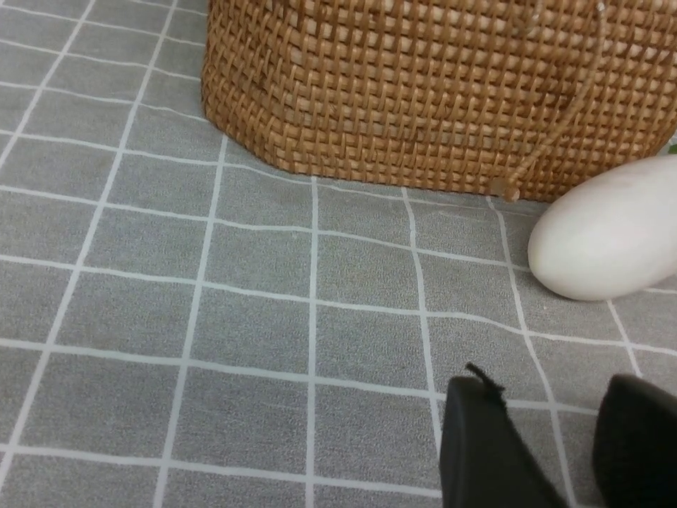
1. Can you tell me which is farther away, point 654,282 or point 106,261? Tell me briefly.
Point 654,282 sits farther back.
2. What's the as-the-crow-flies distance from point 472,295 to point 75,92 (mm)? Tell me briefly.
About 229 millimeters.
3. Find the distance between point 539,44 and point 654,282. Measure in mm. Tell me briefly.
About 122 millimeters, straight-line.
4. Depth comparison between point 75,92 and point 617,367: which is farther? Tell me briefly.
It would be point 75,92.
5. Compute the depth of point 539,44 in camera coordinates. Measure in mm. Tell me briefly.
Close to 293 millimeters.
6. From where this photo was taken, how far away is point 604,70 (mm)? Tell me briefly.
I'd estimate 306 millimeters.
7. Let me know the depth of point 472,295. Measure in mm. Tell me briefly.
Roughly 297 millimeters.
